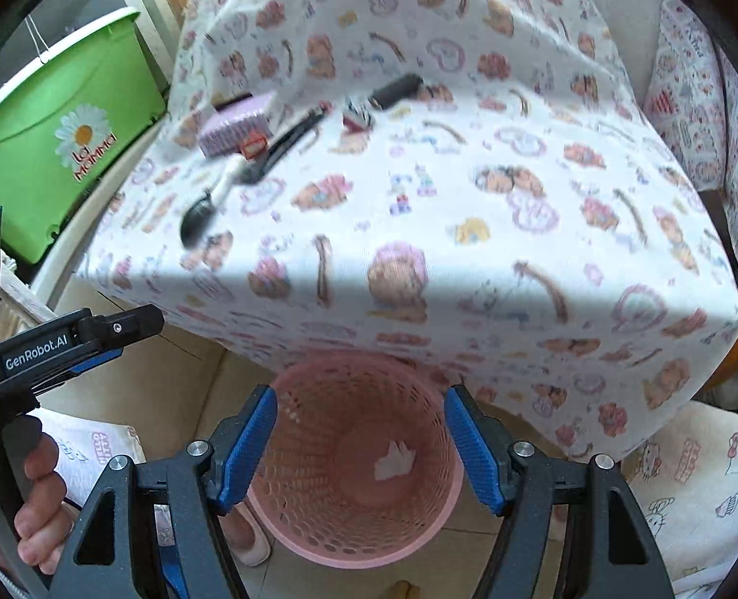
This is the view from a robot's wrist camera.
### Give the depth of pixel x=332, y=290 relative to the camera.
12.4 cm

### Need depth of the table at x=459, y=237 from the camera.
11.9 cm

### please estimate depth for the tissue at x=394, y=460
43.9 cm

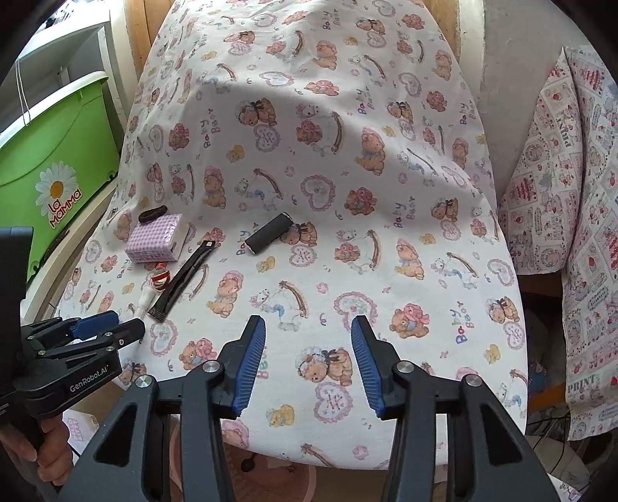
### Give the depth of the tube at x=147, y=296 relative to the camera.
19.5 cm

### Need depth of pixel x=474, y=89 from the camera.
22.6 cm

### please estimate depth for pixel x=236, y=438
12.1 cm

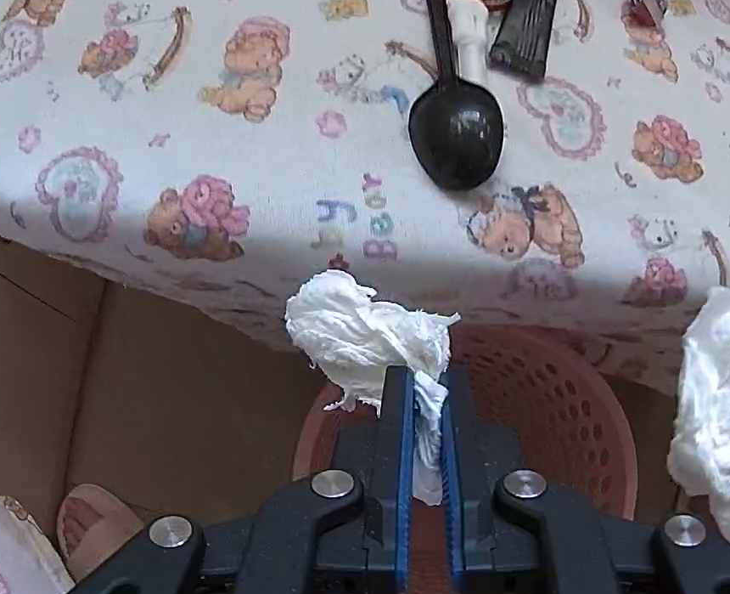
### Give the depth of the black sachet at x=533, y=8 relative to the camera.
17.7 cm

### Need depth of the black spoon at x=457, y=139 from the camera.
14.9 cm

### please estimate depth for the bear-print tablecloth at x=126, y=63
16.3 cm

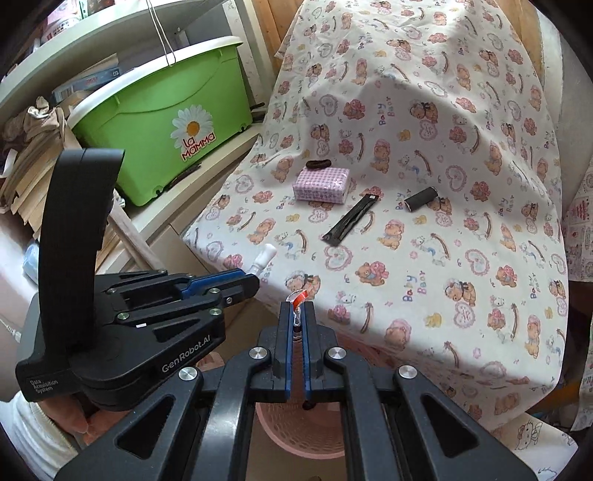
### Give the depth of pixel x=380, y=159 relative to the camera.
28.5 cm

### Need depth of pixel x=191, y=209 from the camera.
45.2 cm

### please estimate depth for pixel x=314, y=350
7.9 cm

